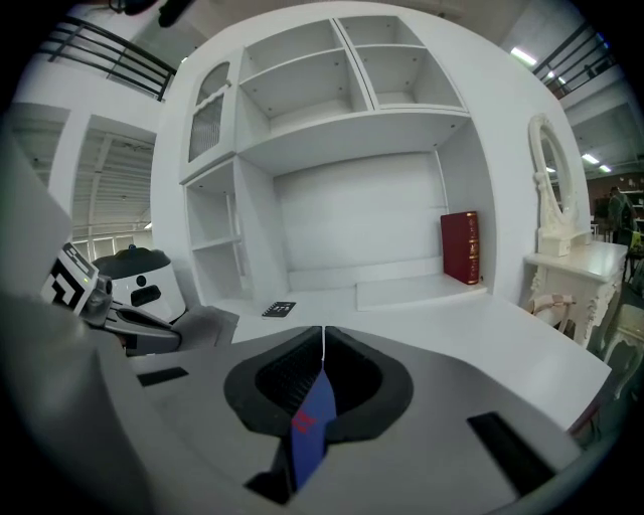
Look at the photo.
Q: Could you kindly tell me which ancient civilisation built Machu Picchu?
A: Machu Picchu was built by the Inca civilisation in the 15th century.
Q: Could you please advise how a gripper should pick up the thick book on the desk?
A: Grip it firmly across its spine and covers, keeping it upright and closed so that it doesn't slip or fall open.
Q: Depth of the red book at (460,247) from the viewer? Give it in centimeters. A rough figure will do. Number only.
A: 39
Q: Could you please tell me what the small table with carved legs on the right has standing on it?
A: An ornate oval mirror is standing on the small table.
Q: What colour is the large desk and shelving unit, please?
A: The desk and shelving unit are white.
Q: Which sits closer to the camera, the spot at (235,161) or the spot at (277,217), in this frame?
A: spot at (235,161)
